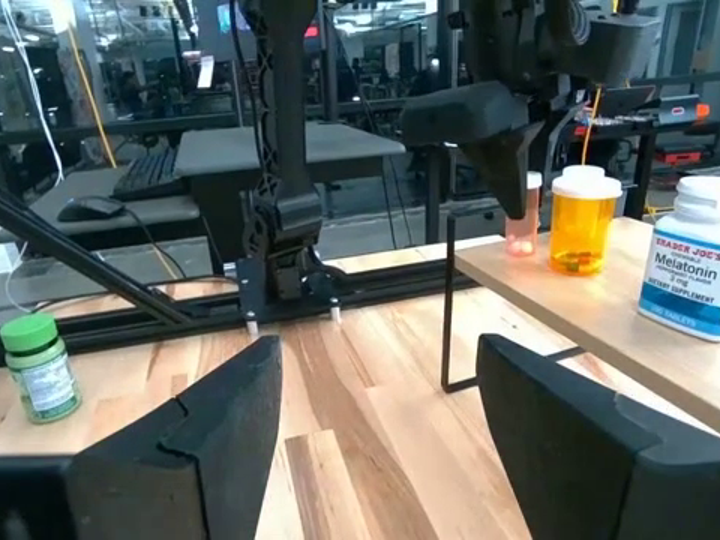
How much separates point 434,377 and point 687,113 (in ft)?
8.785

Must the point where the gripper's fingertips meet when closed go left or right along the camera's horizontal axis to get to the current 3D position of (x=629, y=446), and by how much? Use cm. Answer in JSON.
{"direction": "right", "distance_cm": 2.7}

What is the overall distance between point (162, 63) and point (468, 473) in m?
3.589

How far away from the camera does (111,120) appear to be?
329.1cm

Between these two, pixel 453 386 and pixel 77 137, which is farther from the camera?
pixel 77 137

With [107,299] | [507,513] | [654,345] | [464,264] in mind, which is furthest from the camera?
[107,299]

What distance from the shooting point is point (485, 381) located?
0.332ft

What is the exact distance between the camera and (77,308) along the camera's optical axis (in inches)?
25.46

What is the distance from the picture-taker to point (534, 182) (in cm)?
36.2

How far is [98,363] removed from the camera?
535 millimetres

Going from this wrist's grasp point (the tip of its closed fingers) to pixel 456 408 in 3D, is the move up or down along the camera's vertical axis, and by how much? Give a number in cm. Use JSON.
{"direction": "down", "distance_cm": 10.7}

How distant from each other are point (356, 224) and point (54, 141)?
7.079 ft

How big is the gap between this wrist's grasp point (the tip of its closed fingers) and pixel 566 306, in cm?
24.0

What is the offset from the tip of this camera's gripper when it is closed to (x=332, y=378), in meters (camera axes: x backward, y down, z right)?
(-0.385, 0.092, -0.035)

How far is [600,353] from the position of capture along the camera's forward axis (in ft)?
0.910

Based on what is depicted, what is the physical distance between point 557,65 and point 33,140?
3.826 metres

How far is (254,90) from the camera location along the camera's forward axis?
20.42 inches

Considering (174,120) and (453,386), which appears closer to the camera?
(453,386)

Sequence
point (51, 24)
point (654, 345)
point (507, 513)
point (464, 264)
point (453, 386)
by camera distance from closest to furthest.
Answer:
point (654, 345) < point (507, 513) < point (464, 264) < point (453, 386) < point (51, 24)

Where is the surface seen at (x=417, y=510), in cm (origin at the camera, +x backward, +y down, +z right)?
(-34.3, 17.0, 4.0)

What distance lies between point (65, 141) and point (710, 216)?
3832 millimetres

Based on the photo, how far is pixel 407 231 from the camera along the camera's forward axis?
3070 millimetres

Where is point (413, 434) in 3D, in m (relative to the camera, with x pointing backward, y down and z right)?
(-0.414, 0.140, 0.045)

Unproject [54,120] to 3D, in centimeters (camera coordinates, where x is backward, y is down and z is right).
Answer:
(-321.4, -102.0, -208.7)

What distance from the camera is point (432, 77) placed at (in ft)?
11.522

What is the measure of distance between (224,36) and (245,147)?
0.309 metres

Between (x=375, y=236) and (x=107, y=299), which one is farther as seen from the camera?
(x=375, y=236)
